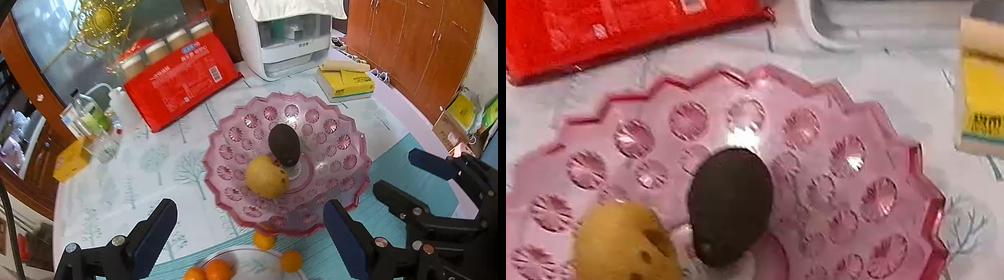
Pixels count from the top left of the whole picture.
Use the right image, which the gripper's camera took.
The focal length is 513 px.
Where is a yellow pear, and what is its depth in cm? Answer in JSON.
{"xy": [628, 261], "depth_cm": 27.4}
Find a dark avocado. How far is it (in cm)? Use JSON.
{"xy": [729, 207], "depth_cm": 31.7}
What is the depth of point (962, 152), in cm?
39.0
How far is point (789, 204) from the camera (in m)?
0.361
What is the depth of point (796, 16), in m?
0.561
